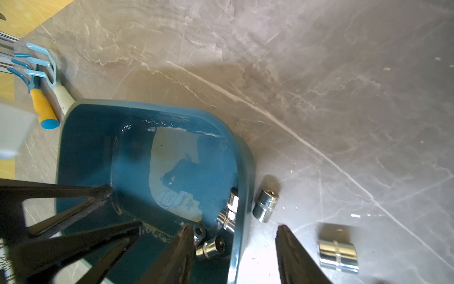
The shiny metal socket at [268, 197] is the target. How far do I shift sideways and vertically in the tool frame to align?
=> Right: 1.4 in / down: 0.8 in
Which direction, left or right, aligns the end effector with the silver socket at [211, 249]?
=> Left
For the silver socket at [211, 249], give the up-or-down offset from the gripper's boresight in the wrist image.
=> Down: 3.3 in
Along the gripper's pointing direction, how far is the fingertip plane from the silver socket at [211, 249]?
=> ~1.7 in
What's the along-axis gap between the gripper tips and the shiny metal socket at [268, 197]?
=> ~1.9 in
